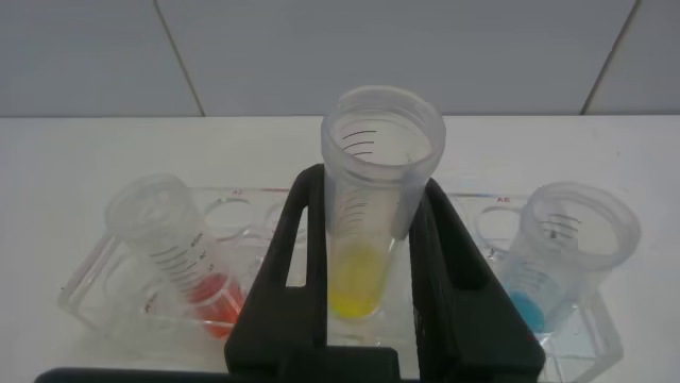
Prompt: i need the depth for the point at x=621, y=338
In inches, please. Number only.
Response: 7.6

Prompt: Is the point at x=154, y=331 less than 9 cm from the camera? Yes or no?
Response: no

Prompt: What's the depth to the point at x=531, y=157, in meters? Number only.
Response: 0.303

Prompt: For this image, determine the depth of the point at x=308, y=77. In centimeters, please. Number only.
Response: 34.4

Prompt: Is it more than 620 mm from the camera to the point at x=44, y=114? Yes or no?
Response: no

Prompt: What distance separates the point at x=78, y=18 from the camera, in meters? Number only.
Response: 0.326

